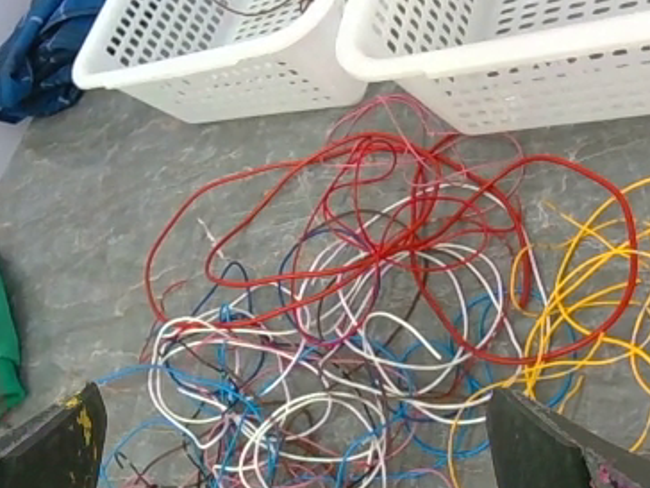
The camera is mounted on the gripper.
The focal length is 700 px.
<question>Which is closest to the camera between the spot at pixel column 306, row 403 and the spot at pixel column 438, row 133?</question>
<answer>The spot at pixel column 306, row 403</answer>
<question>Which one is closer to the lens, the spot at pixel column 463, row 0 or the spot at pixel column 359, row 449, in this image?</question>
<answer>The spot at pixel column 359, row 449</answer>
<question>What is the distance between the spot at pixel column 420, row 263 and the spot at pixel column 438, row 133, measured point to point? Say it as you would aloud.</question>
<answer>Ten centimetres</answer>
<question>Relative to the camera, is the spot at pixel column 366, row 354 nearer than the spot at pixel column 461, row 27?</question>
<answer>Yep</answer>
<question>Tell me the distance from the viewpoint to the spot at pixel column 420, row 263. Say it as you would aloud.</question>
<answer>Forty-three centimetres</answer>
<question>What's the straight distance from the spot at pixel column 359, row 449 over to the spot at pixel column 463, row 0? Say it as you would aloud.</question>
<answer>Thirty-one centimetres</answer>
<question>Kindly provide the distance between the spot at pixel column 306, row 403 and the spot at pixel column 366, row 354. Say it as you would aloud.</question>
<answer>Five centimetres</answer>
